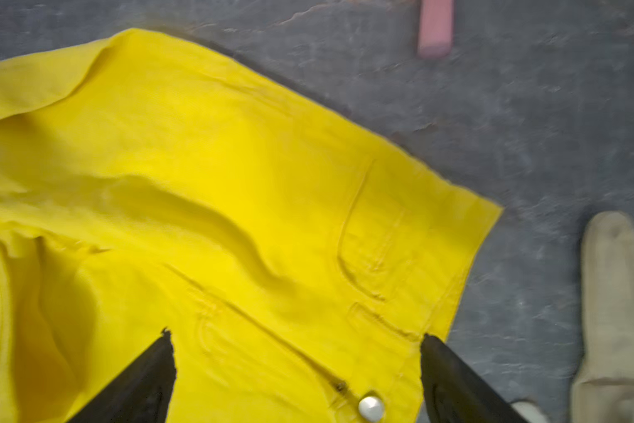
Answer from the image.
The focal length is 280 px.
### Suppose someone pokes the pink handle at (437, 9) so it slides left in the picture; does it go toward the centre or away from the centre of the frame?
toward the centre

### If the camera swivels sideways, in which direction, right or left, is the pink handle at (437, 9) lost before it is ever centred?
left

